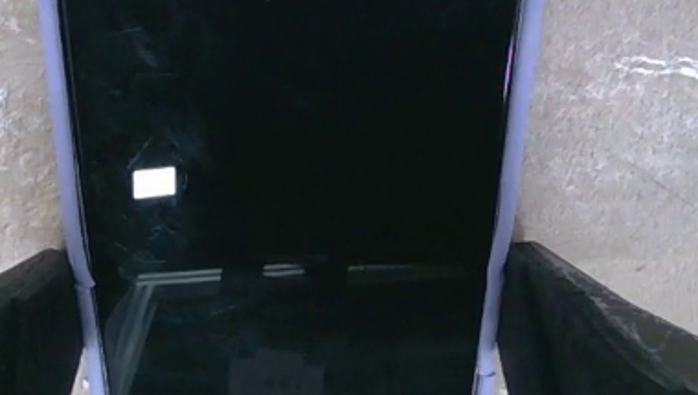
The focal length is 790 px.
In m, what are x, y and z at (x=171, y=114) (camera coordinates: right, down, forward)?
(-0.029, -0.013, 0.126)

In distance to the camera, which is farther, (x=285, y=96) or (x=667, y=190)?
(x=667, y=190)

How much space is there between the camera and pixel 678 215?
14.9 cm

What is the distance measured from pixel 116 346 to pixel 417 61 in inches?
3.00

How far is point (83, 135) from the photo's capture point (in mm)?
127

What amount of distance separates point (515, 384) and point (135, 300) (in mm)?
68

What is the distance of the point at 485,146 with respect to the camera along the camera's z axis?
132 millimetres

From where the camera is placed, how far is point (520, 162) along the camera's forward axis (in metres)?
0.142

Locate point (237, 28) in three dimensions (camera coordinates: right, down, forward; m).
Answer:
(-0.017, -0.026, 0.119)

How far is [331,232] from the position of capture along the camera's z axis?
137 mm

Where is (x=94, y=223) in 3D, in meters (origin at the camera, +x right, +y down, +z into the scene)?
(-0.044, 0.004, 0.135)

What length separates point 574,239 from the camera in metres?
0.151

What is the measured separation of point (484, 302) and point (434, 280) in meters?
0.011

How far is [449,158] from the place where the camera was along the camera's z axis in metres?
0.133

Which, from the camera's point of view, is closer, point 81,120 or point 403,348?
point 81,120

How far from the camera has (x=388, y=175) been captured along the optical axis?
0.436ft

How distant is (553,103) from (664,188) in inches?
1.11

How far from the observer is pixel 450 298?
0.479 feet

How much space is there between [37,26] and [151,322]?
0.183 feet

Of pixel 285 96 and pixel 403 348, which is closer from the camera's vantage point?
pixel 285 96
